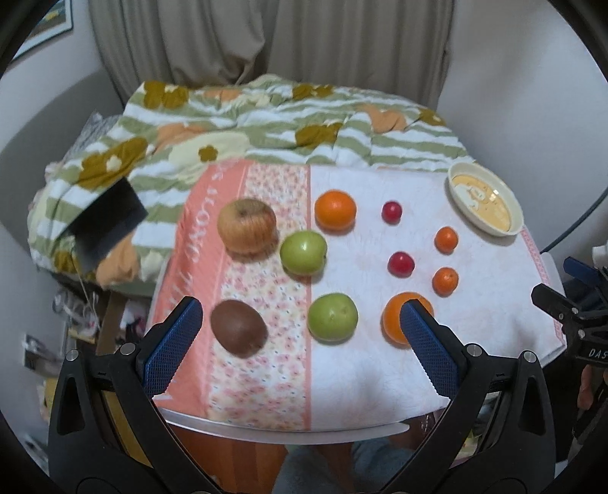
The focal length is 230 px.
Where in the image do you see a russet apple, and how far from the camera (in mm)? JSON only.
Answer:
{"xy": [247, 226], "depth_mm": 256}

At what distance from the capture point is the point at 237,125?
2.826 feet

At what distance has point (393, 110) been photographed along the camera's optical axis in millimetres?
932

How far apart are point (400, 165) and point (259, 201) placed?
1.943 ft

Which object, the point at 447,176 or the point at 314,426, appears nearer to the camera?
the point at 314,426

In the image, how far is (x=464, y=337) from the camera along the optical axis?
228 millimetres

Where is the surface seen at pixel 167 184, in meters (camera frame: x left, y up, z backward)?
(0.435, 0.153, -0.653)

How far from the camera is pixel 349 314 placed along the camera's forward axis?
0.704 feet

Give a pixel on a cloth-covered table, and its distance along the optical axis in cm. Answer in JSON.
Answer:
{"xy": [361, 380], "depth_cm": 20.8}

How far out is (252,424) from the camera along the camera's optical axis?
6.85 inches

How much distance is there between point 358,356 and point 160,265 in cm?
53.3

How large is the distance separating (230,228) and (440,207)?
348mm

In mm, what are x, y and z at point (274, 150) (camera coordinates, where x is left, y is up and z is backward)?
(95, 274, -745)

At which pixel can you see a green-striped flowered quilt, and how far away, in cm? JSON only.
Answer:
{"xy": [285, 122], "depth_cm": 82.5}

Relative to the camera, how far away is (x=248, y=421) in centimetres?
17.6

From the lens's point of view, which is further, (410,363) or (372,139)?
(372,139)

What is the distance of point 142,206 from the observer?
0.605 meters

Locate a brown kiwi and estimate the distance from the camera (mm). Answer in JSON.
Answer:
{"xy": [238, 333], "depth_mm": 205}

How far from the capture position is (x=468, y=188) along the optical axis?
0.394 m

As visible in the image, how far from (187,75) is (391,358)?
5.002 ft

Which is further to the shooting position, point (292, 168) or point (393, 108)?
point (393, 108)
